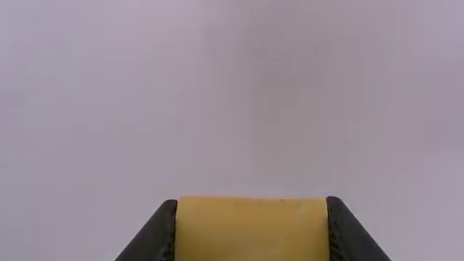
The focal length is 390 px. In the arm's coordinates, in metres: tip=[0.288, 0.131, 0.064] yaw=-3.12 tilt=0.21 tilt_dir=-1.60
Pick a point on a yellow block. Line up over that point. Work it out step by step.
Yellow block: at (252, 258)
Spot straight below the gripper: (253, 222)
Gap right in the image ≈ -0.001 m
Gap up in the image ≈ 0.003 m
Image right, in the arm's axes = (cos(yaw), sin(yaw)) = (cos(-3.12), sin(-3.12)) = (-1.000, -0.022)
Image up, in the arm's axes = (-sin(yaw), cos(yaw)) = (0.022, -1.000)
Move = gap right * image right + gap up * image up = -0.001 * (-1.000, -0.022) + 0.003 * (0.022, -1.000) = (0.001, -0.003) m
New position = tip + move = (0.288, 0.131) + (0.001, -0.003) = (0.289, 0.128) m
Distance to move = sqrt(0.001^2 + (-0.003)^2) = 0.003 m
Already lined up (within 0.02 m)? 0.003 < 0.02, so yes
